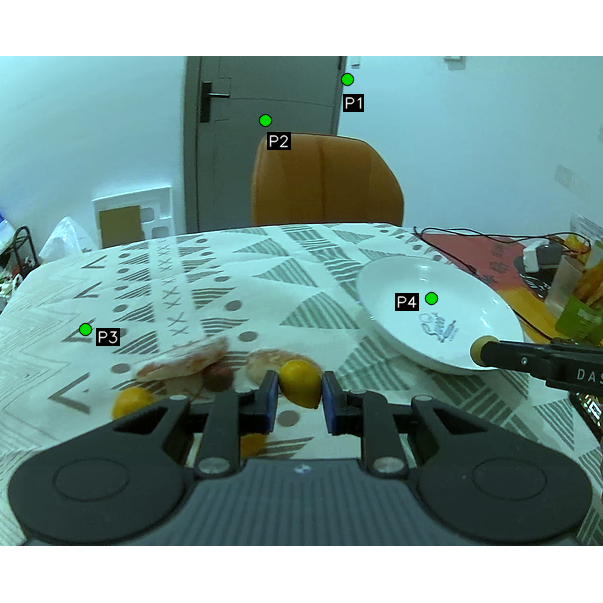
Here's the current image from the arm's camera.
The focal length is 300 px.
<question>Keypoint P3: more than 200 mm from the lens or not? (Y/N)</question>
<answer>Y</answer>
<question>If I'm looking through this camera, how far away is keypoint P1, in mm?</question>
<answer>1351</answer>
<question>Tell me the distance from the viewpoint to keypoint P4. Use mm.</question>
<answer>356</answer>
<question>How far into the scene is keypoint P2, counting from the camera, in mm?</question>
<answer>1406</answer>
